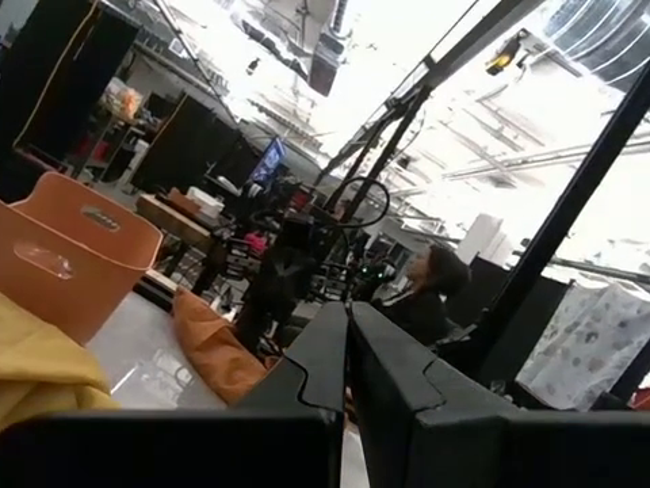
Along the viewing direction, how far away is the spot at pixel <425, 175> in cm?
Somewhere near 491 cm.
Check: the spot at pixel <302, 359> nearer than 4 cm to camera? Yes or no?
No.
Depth reading at the spot at pixel <497, 248> in cm?
The depth is 434 cm.
What's the depth to the spot at pixel <516, 57> in cm?
That's 312 cm.
